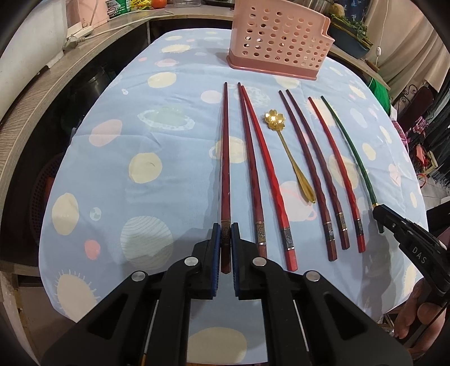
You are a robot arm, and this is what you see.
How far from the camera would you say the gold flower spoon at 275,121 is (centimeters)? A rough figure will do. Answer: 19
